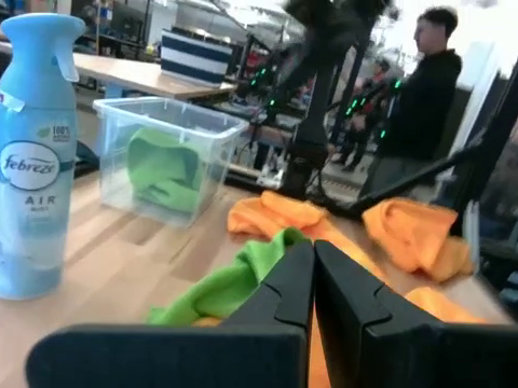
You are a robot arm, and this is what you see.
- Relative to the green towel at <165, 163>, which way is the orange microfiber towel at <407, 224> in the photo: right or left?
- right
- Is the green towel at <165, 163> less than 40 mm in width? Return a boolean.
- false
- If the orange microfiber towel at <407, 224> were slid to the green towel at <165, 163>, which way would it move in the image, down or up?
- up
